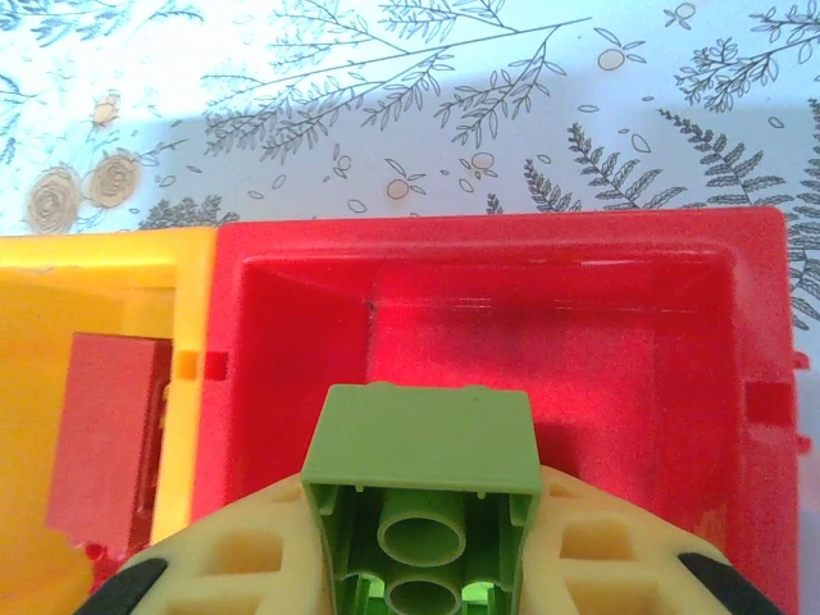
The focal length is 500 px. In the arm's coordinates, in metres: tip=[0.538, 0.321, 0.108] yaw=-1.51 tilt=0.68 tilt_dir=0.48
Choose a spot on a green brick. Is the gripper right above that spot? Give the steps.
Green brick: at (423, 477)
Where the gripper would land: (420, 497)
Gap right in the image ≈ 0.007 m
Gap up in the image ≈ 0.008 m
Image right, in the arm's axes = (cos(yaw), sin(yaw)) = (cos(-1.51), sin(-1.51)) = (0.061, -0.998)
Image up, in the arm's axes = (-sin(yaw), cos(yaw)) = (0.998, 0.061)
Move = gap right × image right + gap up × image up = 0.007 × (0.061, -0.998) + 0.008 × (0.998, 0.061) = (0.008, -0.006) m
Goal = tip + move = (0.538, 0.321) + (0.008, -0.006) = (0.546, 0.315) m
Distance to move = √(0.008² + (-0.006)²) = 0.010 m
Lined up (within 0.02 m)? 0.010 < 0.02, so yes
